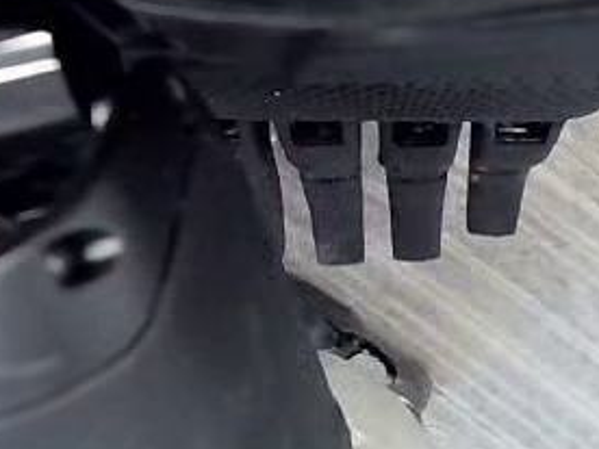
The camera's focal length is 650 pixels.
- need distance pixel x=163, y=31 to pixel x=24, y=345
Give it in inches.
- 1.2 in
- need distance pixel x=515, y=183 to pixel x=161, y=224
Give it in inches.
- 5.0 in
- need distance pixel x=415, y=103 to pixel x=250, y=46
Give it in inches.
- 1.1 in
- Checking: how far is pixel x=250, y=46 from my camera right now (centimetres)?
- 6.9 cm
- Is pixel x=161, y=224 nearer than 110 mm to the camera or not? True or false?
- true
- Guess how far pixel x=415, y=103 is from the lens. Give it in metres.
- 0.088 m
